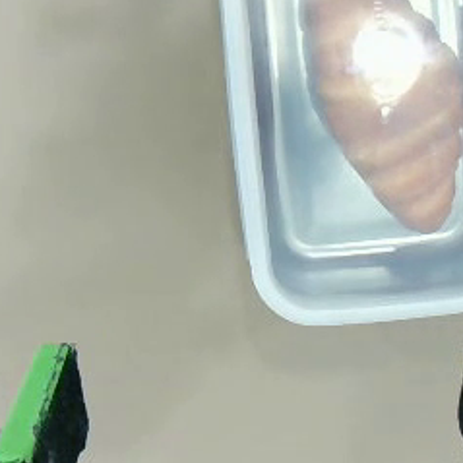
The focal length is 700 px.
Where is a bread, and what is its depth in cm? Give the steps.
Position in the image: (386, 78)
Endpoints: (318, 102), (462, 84)
Size in pixels = √((462 − 318)² + (102 − 84)²) = 145 px
Physical size ≈ 7.0 cm
Depth = focal length × physical size ÷ size in pixels = 700 × 7.0 ÷ 145 = 33.8 cm
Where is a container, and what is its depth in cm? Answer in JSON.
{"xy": [334, 260], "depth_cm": 38.6}
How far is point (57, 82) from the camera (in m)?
0.371
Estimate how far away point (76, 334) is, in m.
0.405
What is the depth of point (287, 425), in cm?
41.3
